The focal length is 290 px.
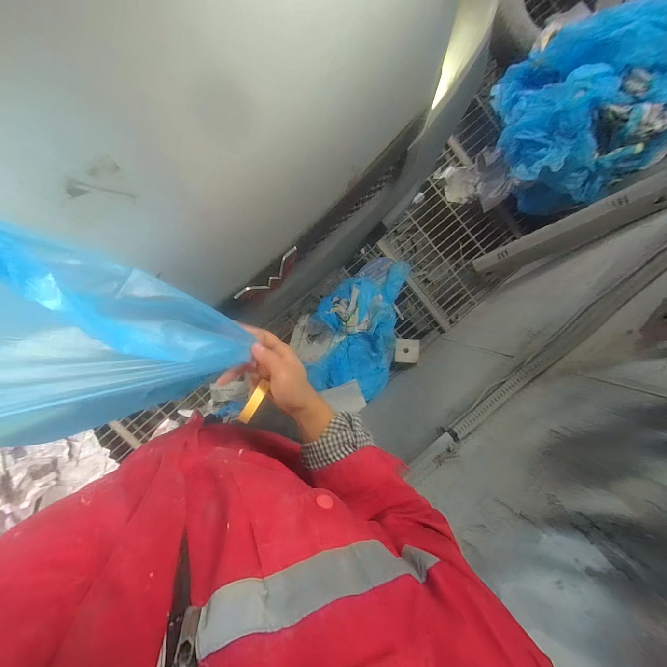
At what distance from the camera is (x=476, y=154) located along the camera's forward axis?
1.336 metres

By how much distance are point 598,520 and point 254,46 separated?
0.849m

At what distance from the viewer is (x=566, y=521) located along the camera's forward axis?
0.479 meters

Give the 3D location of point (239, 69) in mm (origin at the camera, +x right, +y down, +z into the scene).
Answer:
(-132, -371, 410)

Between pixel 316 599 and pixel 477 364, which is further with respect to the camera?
pixel 477 364

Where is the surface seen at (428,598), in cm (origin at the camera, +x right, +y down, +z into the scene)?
(7.0, 19.5, 21.4)

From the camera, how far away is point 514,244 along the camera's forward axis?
4.118ft

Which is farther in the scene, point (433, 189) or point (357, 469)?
point (433, 189)

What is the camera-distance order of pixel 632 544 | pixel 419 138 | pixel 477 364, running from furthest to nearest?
pixel 477 364 > pixel 419 138 > pixel 632 544

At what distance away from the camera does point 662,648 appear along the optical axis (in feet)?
1.040

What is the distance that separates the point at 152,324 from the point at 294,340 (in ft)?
3.529

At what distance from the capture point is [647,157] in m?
1.093

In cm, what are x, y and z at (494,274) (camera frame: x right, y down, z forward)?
(80.5, -29.5, 145.1)

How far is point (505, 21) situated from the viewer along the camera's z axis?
1.208 m

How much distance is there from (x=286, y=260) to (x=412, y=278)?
948mm

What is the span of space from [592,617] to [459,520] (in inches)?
10.20

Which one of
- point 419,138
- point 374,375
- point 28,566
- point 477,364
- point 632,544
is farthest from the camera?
point 374,375

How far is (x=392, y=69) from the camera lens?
0.447 metres

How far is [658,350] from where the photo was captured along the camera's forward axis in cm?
57.2

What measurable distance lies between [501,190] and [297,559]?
5.197 ft

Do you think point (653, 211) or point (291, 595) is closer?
point (291, 595)

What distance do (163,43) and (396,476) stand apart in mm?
647

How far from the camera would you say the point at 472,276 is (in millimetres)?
1380
